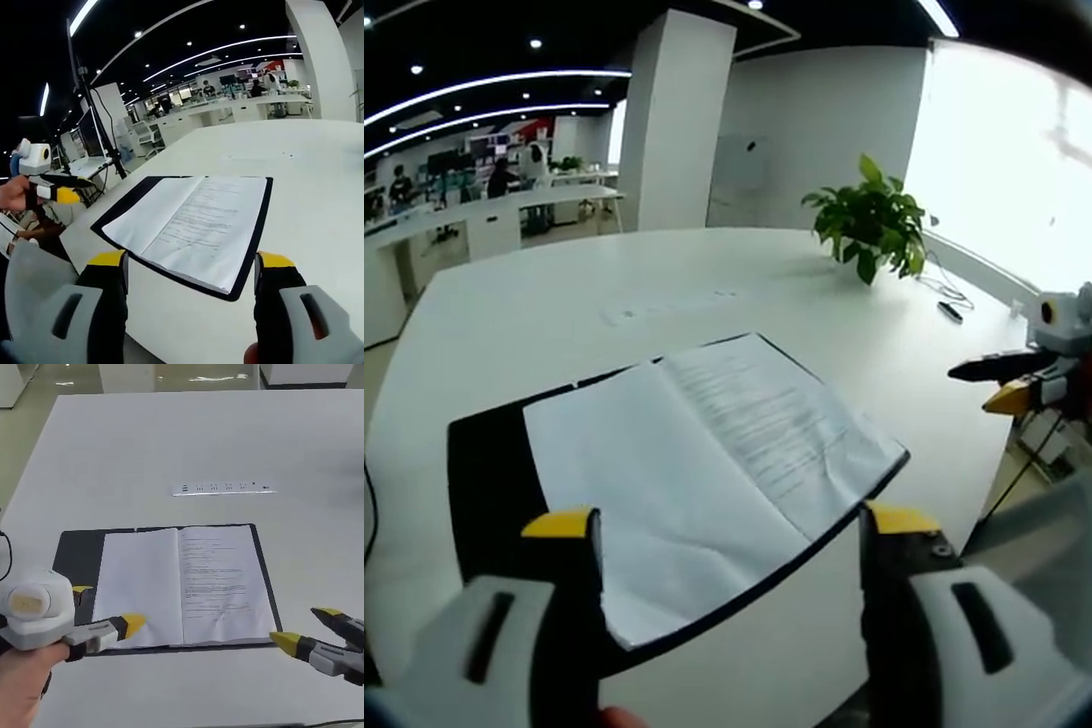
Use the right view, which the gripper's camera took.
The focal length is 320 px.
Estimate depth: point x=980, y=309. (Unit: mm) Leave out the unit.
1003

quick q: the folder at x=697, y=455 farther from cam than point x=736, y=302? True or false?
False

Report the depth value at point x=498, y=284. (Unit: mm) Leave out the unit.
595

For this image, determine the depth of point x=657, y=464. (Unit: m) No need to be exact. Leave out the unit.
0.30

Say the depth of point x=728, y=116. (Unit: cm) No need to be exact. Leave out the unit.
289

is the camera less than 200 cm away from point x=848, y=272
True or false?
True

